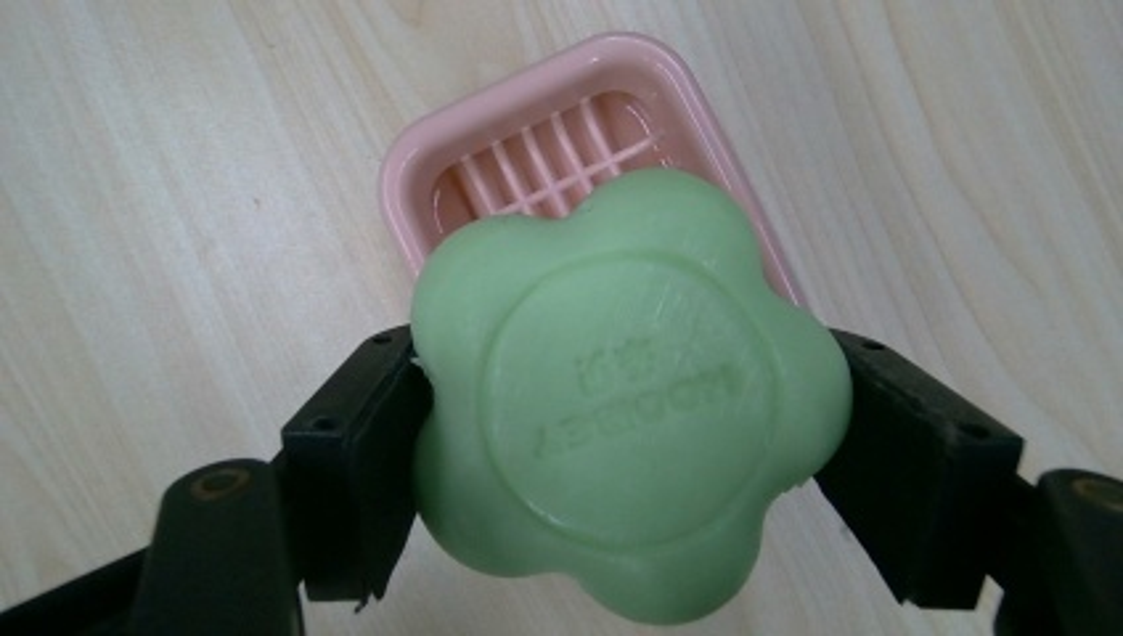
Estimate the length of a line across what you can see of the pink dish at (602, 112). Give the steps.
Physical span ≈ 8.5 cm
Edge pixels: (395, 142), (741, 171)
Apparent span = √((741 − 395)² + (171 − 142)²) = 347 px
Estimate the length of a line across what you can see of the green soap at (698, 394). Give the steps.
Physical span ≈ 5.3 cm
Edge pixels: (435, 403), (848, 390)
Apparent span = √((848 − 435)² + (403 − 390)²) = 413 px
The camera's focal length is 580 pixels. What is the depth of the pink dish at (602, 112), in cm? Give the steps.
Depth = focal length × physical span ÷ apparent span = 580 × 8.5 ÷ 347 = 14.2 cm
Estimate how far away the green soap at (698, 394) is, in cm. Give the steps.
Depth = focal length × physical span ÷ apparent span = 580 × 5.3 ÷ 413 = 7.4 cm
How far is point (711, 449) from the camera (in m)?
0.068
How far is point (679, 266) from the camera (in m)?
0.068
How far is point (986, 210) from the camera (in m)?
0.177
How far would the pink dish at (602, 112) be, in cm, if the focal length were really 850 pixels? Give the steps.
Depth = focal length × physical span ÷ apparent span = 850 × 8.5 ÷ 347 = 20.8 cm
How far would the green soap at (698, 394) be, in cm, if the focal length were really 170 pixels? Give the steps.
Depth = focal length × physical span ÷ apparent span = 170 × 5.3 ÷ 413 = 2.2 cm
